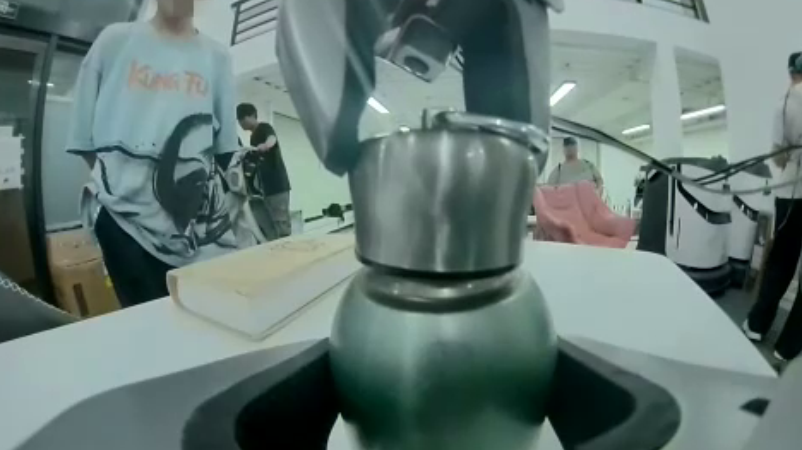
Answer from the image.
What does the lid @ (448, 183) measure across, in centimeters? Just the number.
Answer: 5.3
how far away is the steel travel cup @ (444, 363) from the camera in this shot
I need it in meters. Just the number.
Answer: 0.064
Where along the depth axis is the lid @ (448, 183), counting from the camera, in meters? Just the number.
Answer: 0.063
